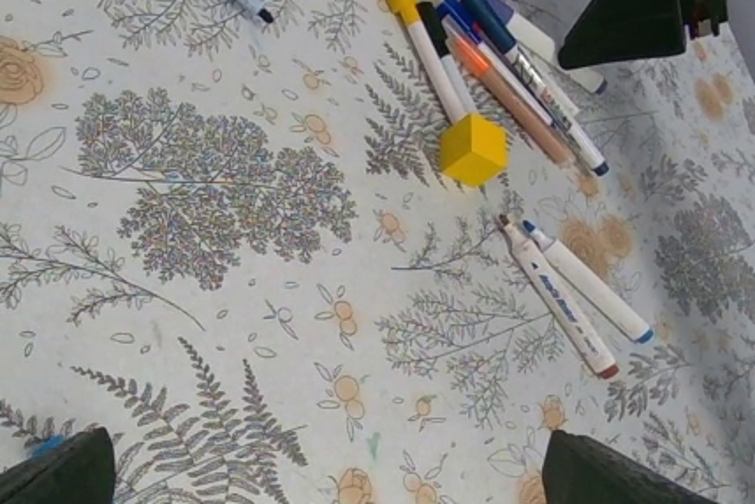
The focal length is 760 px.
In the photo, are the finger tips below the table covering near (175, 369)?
Yes.
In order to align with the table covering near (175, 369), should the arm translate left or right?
Left.
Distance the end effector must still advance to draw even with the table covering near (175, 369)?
0.100 meters.
